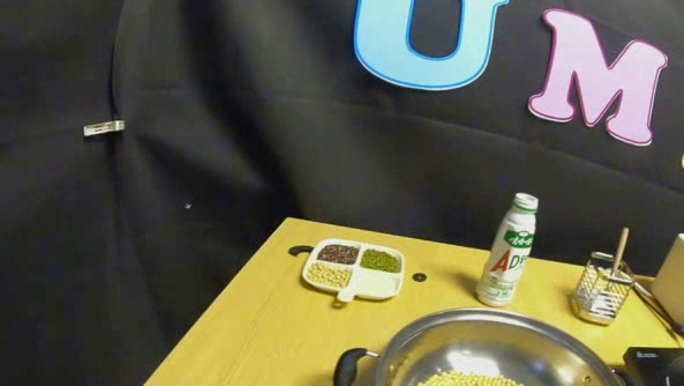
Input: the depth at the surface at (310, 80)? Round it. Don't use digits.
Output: Seventy-four centimetres
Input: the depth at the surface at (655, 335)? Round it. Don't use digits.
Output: Forty-five centimetres
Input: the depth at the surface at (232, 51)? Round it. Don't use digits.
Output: Seventy-two centimetres
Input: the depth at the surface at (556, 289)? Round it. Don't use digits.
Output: Sixty-one centimetres
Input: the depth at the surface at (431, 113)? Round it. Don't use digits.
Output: Seventy-six centimetres
